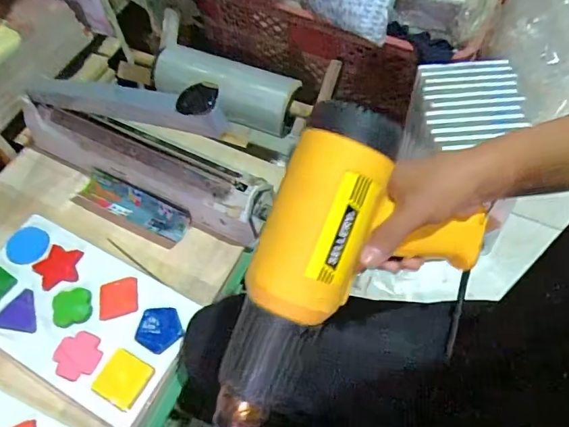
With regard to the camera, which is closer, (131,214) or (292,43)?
(131,214)

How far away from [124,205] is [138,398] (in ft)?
0.888

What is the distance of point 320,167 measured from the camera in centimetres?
29.7

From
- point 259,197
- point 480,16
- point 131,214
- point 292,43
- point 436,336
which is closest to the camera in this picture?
point 436,336

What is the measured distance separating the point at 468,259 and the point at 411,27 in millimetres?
626

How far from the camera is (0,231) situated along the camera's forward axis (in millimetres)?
648

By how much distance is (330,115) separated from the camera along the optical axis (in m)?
0.914

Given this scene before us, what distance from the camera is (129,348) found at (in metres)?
0.549

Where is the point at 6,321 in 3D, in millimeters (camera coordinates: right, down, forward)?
(-349, 135, 569)

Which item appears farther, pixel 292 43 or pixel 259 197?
pixel 292 43

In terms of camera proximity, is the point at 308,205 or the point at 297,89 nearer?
the point at 308,205

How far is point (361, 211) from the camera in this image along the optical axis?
30.2 centimetres

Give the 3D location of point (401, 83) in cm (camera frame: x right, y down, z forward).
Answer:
(22.9, -25.4, 88.7)

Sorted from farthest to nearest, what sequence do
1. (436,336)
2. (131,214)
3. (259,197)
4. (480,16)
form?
(480,16)
(131,214)
(259,197)
(436,336)

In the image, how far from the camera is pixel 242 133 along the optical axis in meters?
1.084

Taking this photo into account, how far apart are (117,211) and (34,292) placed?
0.148m

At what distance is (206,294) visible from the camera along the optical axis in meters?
0.589

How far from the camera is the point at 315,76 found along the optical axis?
1.018 m

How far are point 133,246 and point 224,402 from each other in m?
0.358

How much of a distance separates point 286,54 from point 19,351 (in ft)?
2.499

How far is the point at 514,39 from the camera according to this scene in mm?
858

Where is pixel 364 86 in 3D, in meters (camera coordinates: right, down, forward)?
(0.165, -0.261, 0.935)

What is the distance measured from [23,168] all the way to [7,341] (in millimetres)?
275
